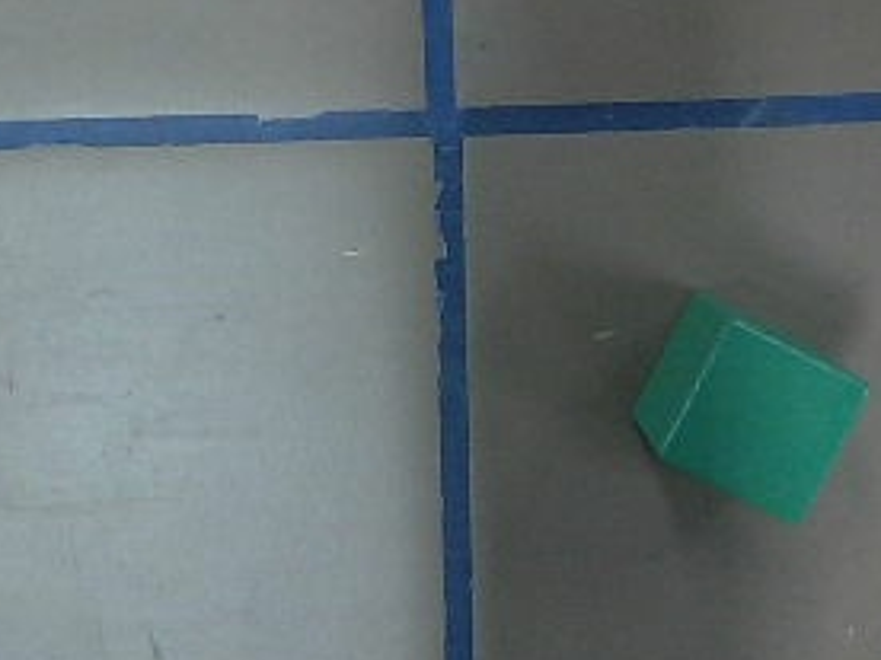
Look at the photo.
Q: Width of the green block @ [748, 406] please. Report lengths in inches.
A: I'd say 2.4 inches.
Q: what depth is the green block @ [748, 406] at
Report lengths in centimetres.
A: I'd say 45.2 centimetres.
